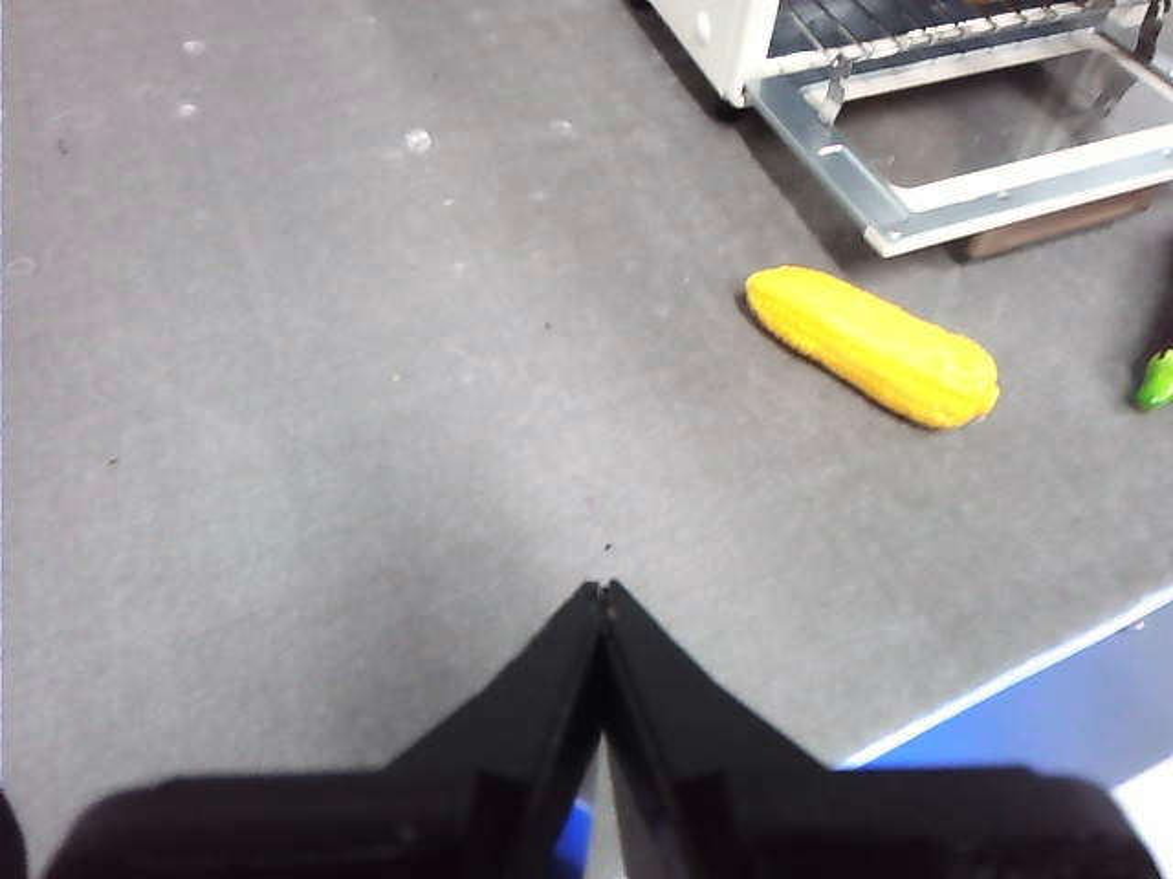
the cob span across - 1.8 inches
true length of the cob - 5.3 inches
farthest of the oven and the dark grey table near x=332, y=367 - the oven
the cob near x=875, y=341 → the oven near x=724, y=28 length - 9.0 inches
